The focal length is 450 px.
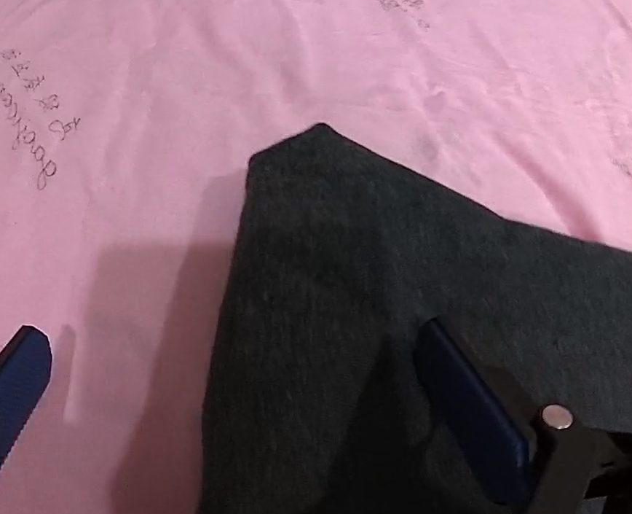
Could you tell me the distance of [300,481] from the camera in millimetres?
107

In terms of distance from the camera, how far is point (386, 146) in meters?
0.182

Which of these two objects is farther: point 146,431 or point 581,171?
point 581,171

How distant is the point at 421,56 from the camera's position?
21.7 centimetres

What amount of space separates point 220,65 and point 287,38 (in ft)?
0.136

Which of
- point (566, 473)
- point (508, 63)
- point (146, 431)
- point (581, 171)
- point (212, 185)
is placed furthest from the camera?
point (508, 63)

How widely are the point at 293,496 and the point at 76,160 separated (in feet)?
0.481

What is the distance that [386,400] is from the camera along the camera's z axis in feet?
0.393

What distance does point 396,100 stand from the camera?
197 millimetres

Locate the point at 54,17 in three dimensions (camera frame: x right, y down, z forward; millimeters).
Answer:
(-150, -140, 203)

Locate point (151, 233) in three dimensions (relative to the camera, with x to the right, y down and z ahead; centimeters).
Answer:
(-5.7, -0.8, 15.0)

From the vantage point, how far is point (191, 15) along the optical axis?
0.211m

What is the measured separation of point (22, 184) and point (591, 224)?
247 millimetres

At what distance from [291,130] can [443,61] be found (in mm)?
102

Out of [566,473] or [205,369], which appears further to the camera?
[205,369]

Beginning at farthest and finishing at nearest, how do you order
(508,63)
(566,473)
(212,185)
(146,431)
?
(508,63) > (212,185) > (146,431) > (566,473)

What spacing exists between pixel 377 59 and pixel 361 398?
16.6 centimetres

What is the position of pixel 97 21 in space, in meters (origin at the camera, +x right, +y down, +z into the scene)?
(-0.119, -0.131, 0.203)

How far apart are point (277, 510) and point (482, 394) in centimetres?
5.7

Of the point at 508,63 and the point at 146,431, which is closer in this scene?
the point at 146,431

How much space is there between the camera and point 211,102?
182 millimetres

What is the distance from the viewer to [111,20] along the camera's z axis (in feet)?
0.671

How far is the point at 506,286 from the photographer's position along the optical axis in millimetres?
146
